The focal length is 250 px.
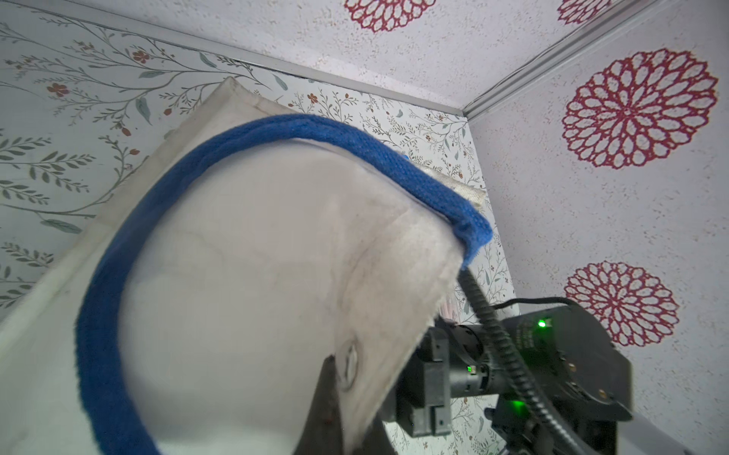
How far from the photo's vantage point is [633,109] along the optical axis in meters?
0.504

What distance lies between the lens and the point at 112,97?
0.288 m

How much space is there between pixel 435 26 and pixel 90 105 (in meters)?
0.522

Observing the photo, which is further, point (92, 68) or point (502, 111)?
point (502, 111)

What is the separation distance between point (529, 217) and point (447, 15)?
507 millimetres

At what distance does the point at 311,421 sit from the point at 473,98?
2.718ft

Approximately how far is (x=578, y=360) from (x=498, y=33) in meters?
0.573

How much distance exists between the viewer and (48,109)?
258 millimetres

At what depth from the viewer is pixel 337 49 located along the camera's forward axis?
1.497 feet

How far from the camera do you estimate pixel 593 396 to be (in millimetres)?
154

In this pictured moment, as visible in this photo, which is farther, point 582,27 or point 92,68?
point 582,27

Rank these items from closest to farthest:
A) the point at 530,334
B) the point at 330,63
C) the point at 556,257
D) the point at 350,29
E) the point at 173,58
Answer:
the point at 530,334
the point at 173,58
the point at 350,29
the point at 330,63
the point at 556,257

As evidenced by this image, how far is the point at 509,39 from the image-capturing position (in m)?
0.522

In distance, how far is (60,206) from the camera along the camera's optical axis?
0.812ft

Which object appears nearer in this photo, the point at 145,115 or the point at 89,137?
the point at 89,137

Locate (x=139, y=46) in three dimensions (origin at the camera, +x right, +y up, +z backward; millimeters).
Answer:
(-255, 207, -312)

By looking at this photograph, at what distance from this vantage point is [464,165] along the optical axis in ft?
2.110

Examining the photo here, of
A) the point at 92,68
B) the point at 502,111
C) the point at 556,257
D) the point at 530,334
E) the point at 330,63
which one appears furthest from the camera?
the point at 502,111

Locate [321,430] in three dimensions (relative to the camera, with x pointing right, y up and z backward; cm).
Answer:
(-0.6, -4.6, -6.1)

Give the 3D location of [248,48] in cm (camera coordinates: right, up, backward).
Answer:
(-15.9, 26.9, -41.1)

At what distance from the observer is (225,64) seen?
1.196 feet

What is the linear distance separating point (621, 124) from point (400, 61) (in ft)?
1.543

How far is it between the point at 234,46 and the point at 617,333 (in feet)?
3.047
